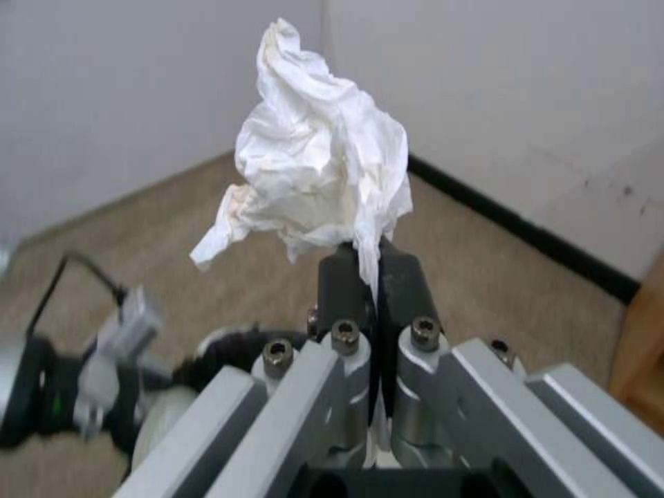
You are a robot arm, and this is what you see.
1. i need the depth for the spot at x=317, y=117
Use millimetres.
Maybe 125 millimetres.
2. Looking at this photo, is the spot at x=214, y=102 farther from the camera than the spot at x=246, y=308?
Yes
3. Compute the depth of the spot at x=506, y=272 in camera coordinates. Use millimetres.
Approximately 892 millimetres.
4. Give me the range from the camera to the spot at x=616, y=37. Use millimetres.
It's about 682 millimetres away.
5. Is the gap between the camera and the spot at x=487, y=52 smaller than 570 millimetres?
No
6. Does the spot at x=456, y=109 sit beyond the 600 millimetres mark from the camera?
Yes
